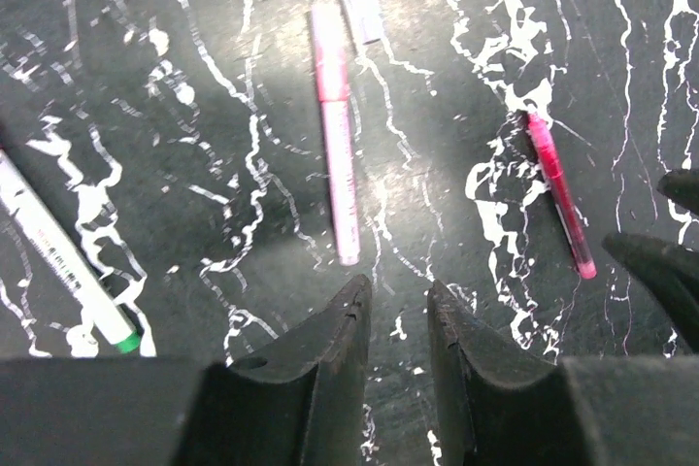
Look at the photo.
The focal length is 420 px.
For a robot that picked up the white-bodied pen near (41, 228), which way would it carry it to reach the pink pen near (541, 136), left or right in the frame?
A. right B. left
A
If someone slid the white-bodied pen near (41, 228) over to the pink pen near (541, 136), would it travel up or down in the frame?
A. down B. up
B
